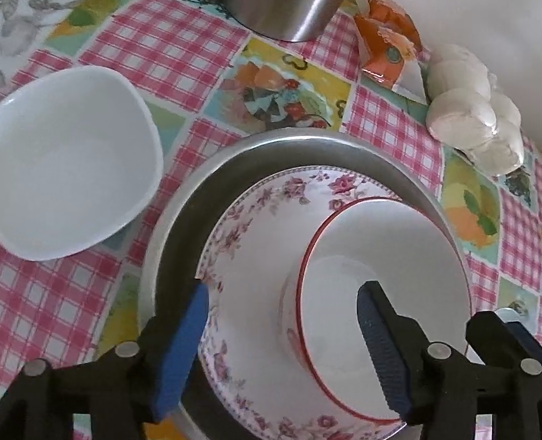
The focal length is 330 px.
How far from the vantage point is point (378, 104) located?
31.5 centimetres

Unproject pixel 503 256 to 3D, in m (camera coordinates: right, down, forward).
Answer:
(0.283, 0.050, 0.329)

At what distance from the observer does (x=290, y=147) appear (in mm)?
204

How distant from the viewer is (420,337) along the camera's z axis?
0.084 m

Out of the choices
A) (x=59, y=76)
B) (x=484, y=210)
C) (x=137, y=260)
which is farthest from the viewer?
(x=484, y=210)

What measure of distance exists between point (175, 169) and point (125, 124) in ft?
0.193

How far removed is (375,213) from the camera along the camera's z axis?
16.9cm

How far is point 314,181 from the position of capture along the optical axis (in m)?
0.209

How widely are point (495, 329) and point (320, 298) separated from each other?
112mm

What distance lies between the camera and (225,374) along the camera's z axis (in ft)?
0.510

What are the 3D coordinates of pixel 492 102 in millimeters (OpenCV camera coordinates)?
(269, -138, 314)

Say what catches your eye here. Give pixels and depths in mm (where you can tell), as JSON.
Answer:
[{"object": "white squarish bowl", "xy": [65, 159], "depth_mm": 198}, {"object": "round metal pan", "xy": [188, 208], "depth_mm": 167}, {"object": "orange packet", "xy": [387, 42], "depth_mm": 292}, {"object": "red-rimmed white bowl", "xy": [392, 291]}, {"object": "pink floral plate", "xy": [253, 251], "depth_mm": 195}]

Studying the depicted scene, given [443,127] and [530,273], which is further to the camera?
[530,273]

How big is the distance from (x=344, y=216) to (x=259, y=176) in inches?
2.31

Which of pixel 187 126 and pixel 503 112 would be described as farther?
pixel 503 112

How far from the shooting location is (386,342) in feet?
0.291

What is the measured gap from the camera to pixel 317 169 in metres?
0.204

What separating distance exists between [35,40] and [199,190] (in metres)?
0.231
